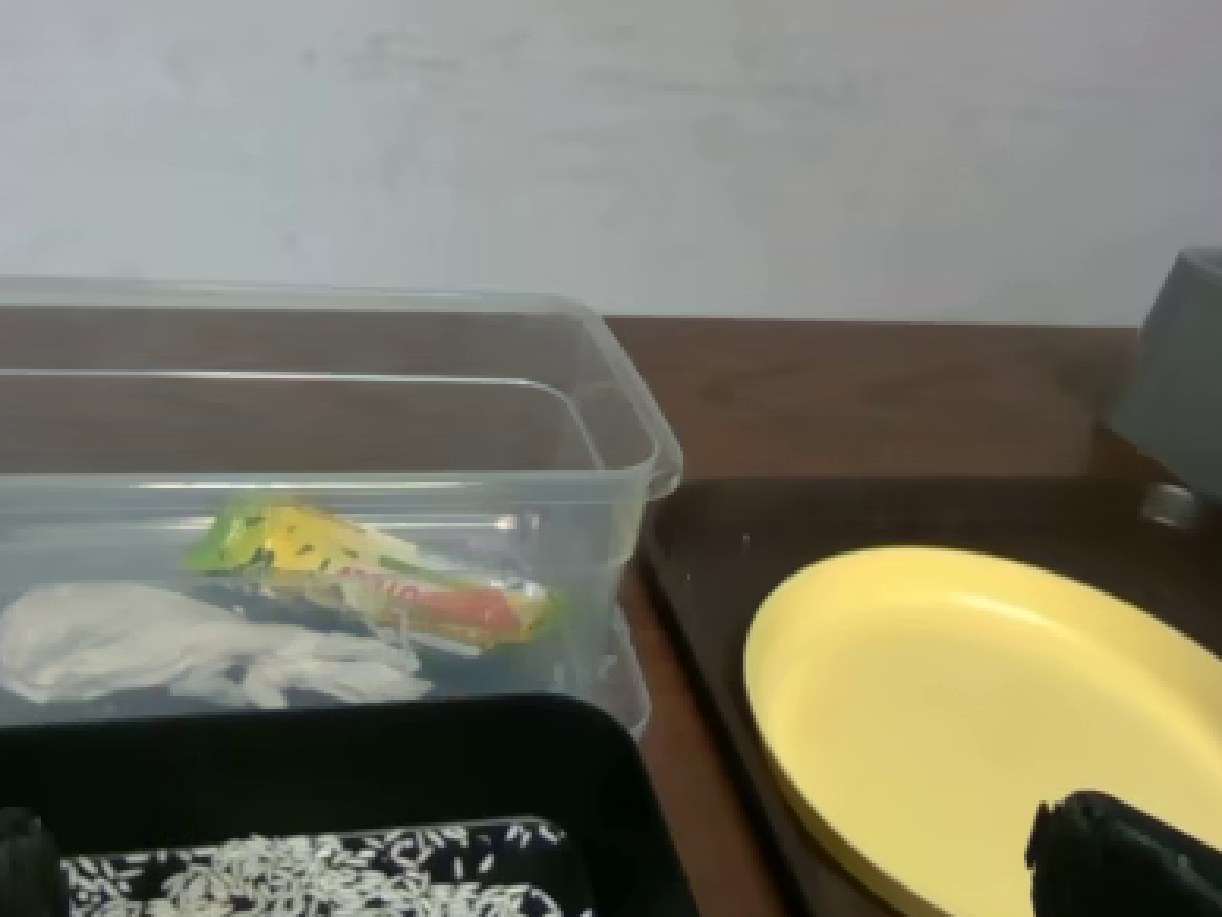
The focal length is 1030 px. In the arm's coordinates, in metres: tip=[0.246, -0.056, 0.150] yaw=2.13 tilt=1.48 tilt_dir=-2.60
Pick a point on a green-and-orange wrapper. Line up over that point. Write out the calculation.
Green-and-orange wrapper: at (379, 568)
Spot straight below the gripper: below the picture
Error right in the picture ≈ -0.031 m
Error up in the picture ≈ 0.161 m
Picture right, in the arm's axes = (cos(yaw), sin(yaw)) = (cos(2.13), sin(2.13)) = (-0.531, 0.848)
Picture up, in the arm's axes = (-sin(yaw), cos(yaw)) = (-0.848, -0.531)
Move = error right × picture right + error up × picture up = -0.031 × (-0.531, 0.848) + 0.161 × (-0.848, -0.531) = (-0.120, -0.112) m
New position = tip + move = (0.246, -0.056) + (-0.120, -0.112) = (0.126, -0.168) m
Length of the move = √((-0.120)² + (-0.112)²) = 0.164 m
Lined up already (within 0.02 m)? 0.164 ≥ 0.02, so no
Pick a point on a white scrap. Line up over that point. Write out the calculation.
White scrap: at (190, 650)
Spot straight below the gripper: below the picture
Error right in the picture ≈ -0.086 m
Error up in the picture ≈ 0.171 m
Picture right, in the arm's axes = (cos(yaw), sin(yaw)) = (cos(2.13), sin(2.13)) = (-0.531, 0.848)
Picture up, in the arm's axes = (-sin(yaw), cos(yaw)) = (-0.848, -0.531)
Move = error right × picture right + error up × picture up = -0.086 × (-0.531, 0.848) + 0.171 × (-0.848, -0.531) = (-0.099, -0.164) m
New position = tip + move = (0.246, -0.056) + (-0.099, -0.164) = (0.147, -0.220) m
Length of the move = √((-0.099)² + (-0.164)²) = 0.192 m
Lined up already (within 0.02 m)? 0.192 ≥ 0.02, so no
